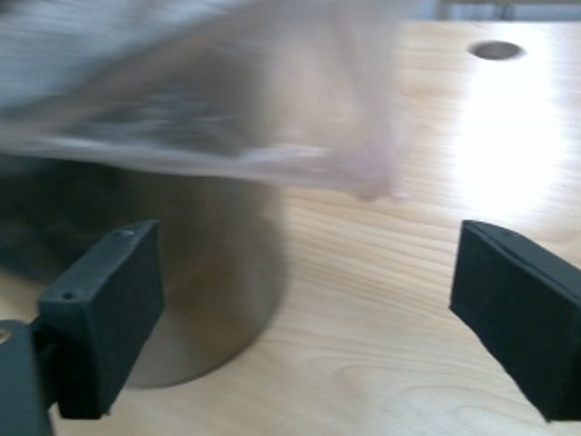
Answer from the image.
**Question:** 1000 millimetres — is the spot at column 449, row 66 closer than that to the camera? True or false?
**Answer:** true

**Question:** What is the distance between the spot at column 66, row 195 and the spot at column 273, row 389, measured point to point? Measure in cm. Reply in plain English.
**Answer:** The actual distance between the spot at column 66, row 195 and the spot at column 273, row 389 is close to 12.5 centimetres.

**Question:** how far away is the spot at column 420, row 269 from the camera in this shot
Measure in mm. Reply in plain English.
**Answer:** In camera coordinates, the spot at column 420, row 269 has a depth of 227 millimetres.

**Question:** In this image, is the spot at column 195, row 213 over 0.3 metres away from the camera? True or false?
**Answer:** false

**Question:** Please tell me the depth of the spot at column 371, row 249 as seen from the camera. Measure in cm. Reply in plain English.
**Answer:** From the viewpoint of this photo, the spot at column 371, row 249 is 24.1 centimetres away.

